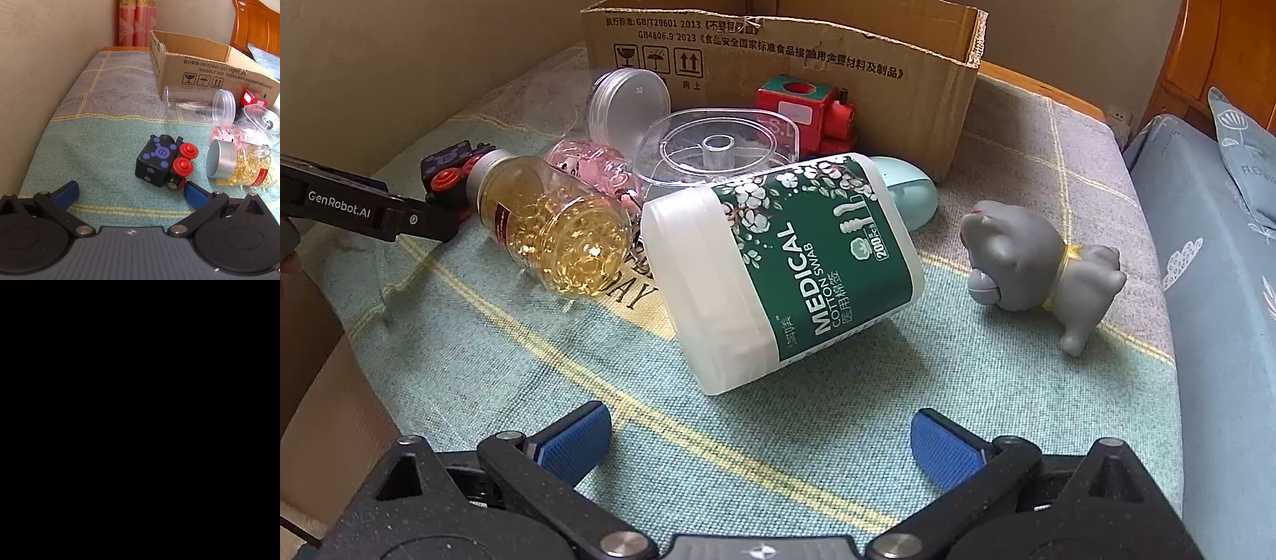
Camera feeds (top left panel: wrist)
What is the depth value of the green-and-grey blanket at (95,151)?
Approximately 17.7 cm
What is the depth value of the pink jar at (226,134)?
Approximately 16.7 cm
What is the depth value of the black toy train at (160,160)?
Approximately 13.7 cm
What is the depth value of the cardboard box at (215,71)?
Approximately 20.2 cm
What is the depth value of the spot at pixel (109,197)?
Approximately 14.0 cm
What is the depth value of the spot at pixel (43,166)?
Approximately 15.8 cm
